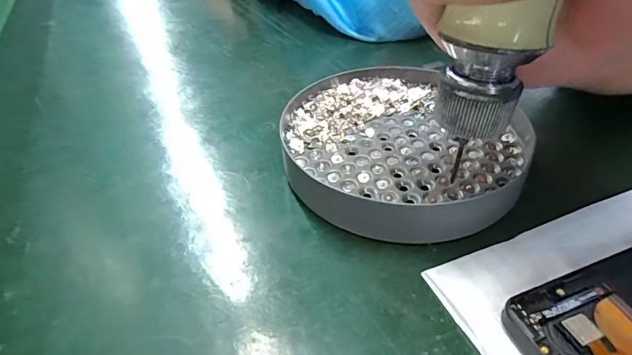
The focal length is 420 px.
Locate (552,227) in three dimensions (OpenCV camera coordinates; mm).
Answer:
(95, 20, 167)

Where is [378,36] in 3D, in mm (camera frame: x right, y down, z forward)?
(48, -109, 320)

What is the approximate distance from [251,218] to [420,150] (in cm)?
8.4

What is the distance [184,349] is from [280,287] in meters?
0.04

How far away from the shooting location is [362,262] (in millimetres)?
160

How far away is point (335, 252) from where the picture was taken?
0.17 metres

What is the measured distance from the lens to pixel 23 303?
15.1cm

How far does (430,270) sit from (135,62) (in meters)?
0.27

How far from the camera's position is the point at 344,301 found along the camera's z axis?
14.7 centimetres

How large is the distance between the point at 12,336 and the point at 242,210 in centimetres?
9.1

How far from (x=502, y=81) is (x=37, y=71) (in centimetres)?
31.2

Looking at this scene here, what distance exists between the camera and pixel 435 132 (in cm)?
20.7

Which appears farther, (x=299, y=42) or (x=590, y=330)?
(x=299, y=42)

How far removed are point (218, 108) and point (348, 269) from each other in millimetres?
142

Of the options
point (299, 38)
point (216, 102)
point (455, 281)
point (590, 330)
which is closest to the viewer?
point (590, 330)

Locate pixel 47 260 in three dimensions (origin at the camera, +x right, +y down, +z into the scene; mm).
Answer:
(-107, 33, 166)

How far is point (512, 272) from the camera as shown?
0.498ft

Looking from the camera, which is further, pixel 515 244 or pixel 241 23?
pixel 241 23

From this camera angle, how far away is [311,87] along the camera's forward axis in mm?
226

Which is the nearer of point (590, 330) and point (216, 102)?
point (590, 330)

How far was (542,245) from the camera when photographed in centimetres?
16.0

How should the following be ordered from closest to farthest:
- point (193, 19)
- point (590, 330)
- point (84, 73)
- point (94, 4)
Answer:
1. point (590, 330)
2. point (84, 73)
3. point (193, 19)
4. point (94, 4)

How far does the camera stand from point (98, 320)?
145mm
